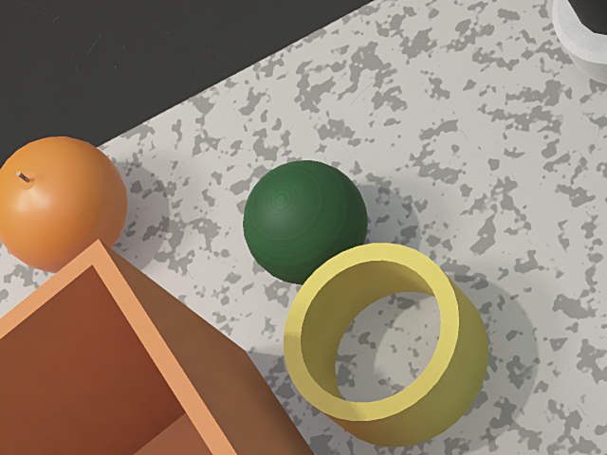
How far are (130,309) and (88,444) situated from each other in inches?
6.20

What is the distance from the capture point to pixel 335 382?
1.071 metres

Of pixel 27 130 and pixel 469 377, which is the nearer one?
pixel 469 377

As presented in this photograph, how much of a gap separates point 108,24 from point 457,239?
994mm

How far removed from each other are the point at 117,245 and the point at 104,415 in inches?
5.33

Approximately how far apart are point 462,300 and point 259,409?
0.383 feet

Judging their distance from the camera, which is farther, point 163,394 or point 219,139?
point 219,139

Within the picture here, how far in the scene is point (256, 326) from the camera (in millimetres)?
1106

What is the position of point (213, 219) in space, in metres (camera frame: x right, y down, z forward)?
(-0.051, -0.005, 1.142)

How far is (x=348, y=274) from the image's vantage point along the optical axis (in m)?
1.047

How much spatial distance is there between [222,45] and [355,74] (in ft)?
2.681

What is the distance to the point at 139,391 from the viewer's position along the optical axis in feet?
3.475

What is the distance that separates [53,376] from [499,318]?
23.2 centimetres

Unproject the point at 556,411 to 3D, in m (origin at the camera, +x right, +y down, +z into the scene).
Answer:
(0.127, 0.093, 1.020)

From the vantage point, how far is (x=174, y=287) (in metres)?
1.135

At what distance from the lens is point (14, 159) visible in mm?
1128

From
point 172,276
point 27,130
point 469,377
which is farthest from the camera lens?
point 27,130

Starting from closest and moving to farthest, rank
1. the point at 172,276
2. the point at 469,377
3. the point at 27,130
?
the point at 469,377 < the point at 172,276 < the point at 27,130

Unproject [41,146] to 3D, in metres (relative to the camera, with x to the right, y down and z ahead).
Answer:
(-0.146, -0.045, 1.126)

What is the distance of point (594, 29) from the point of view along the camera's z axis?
3.434ft

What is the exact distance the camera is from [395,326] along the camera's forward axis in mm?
1072

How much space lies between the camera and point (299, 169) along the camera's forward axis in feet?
3.480
